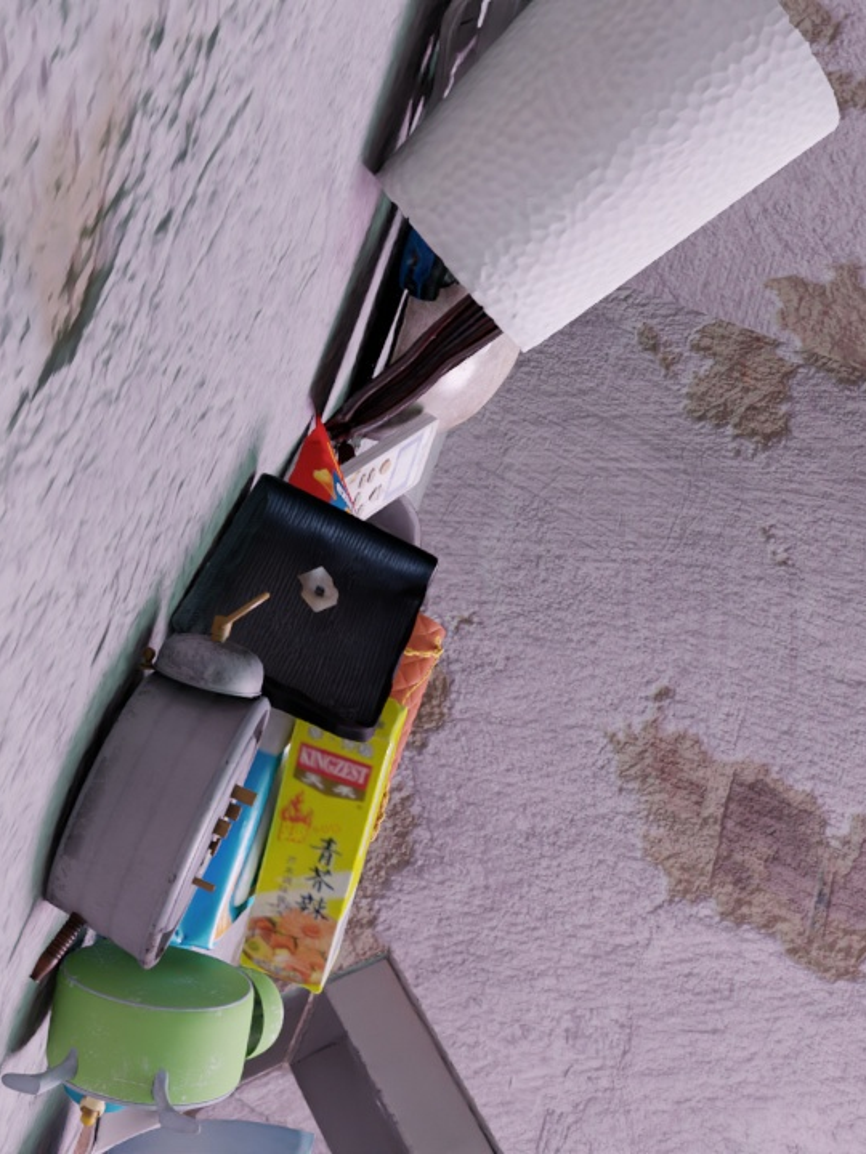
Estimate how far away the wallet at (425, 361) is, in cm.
76.1
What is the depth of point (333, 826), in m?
0.615
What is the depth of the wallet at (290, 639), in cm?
60.1
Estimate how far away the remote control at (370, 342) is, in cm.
89.1
